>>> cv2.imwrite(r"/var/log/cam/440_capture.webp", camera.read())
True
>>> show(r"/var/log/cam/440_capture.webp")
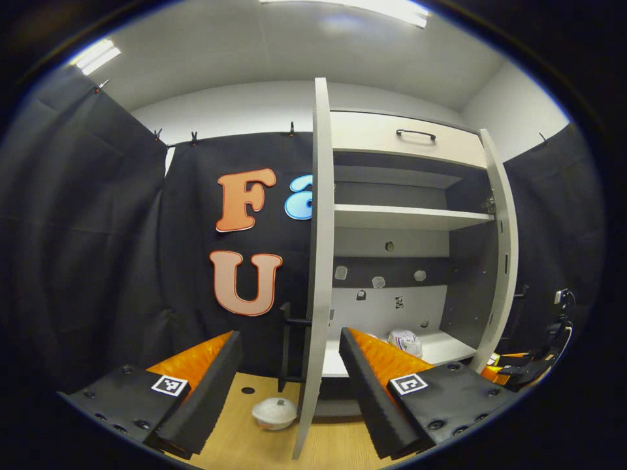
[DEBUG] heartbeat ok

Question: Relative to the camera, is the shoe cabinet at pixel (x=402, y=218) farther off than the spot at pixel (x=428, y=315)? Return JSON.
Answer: {"answer": false}

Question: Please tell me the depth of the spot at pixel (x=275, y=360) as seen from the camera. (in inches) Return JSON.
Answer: {"answer_in": 30.7}

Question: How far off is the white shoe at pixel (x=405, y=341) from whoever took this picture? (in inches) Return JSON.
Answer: {"answer_in": 20.7}

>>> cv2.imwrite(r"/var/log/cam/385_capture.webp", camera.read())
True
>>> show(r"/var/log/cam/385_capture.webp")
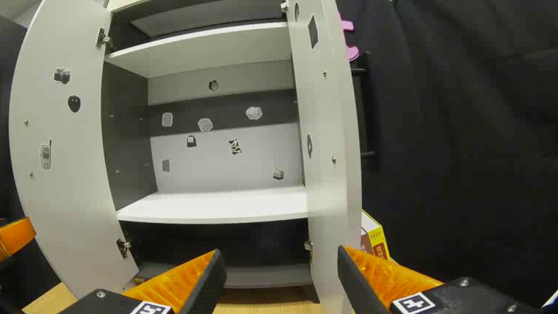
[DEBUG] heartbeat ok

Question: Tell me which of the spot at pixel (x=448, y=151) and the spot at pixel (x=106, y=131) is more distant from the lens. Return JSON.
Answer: {"answer": "spot at pixel (x=448, y=151)"}

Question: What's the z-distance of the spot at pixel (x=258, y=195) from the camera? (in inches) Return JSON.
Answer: {"answer_in": 25.8}

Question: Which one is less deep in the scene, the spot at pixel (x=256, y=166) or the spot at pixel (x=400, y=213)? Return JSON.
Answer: {"answer": "spot at pixel (x=256, y=166)"}

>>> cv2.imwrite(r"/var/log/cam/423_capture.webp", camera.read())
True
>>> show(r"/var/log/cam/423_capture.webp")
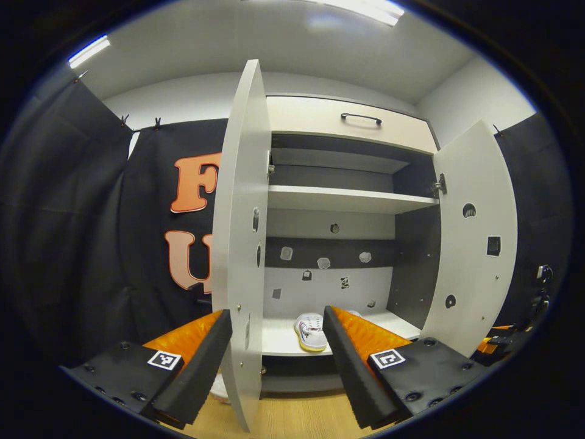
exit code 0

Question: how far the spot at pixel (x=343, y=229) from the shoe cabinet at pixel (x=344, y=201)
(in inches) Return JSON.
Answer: {"answer_in": 8.0}

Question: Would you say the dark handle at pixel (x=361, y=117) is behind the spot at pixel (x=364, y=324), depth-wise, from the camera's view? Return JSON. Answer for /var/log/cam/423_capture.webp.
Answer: {"answer": true}

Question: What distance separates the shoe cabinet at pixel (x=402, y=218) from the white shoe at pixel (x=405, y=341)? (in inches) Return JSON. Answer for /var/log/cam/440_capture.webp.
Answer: {"answer_in": 16.7}

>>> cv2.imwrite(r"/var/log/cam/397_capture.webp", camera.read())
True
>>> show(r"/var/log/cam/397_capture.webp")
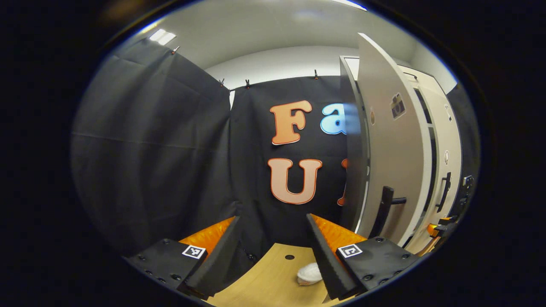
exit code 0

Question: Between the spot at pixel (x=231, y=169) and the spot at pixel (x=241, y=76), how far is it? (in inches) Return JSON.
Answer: {"answer_in": 38.7}

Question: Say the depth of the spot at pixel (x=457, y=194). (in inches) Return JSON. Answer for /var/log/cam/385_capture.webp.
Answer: {"answer_in": 32.5}

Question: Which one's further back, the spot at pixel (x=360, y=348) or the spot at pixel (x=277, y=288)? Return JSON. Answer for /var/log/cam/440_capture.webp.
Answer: {"answer": "spot at pixel (x=277, y=288)"}

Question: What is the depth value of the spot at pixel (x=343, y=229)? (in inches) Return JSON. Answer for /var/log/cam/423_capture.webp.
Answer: {"answer_in": 28.6}

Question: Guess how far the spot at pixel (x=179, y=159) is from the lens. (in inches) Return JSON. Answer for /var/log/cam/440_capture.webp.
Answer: {"answer_in": 35.1}

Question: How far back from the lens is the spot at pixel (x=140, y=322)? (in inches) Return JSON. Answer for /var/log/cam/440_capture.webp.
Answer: {"answer_in": 22.5}

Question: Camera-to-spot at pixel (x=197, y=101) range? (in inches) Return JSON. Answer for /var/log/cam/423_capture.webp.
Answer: {"answer_in": 35.8}

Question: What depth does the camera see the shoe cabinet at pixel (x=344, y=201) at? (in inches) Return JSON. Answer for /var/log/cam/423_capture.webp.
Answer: {"answer_in": 21.9}

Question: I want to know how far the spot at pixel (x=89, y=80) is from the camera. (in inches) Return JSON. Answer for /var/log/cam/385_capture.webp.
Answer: {"answer_in": 15.9}

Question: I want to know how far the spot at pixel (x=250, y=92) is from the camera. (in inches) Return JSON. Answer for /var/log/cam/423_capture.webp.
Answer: {"answer_in": 7.1}

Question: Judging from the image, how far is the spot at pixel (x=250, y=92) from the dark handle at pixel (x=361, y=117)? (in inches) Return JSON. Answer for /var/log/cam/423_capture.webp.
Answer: {"answer_in": 17.0}

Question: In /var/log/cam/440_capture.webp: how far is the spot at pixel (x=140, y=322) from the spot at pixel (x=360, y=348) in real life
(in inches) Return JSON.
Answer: {"answer_in": 36.9}

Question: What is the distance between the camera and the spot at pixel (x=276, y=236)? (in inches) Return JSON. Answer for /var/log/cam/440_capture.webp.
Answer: {"answer_in": 33.5}

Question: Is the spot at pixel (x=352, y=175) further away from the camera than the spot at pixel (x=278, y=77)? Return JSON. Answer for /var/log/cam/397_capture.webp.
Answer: {"answer": false}

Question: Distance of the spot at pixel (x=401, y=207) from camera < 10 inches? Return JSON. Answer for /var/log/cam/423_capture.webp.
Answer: {"answer": false}

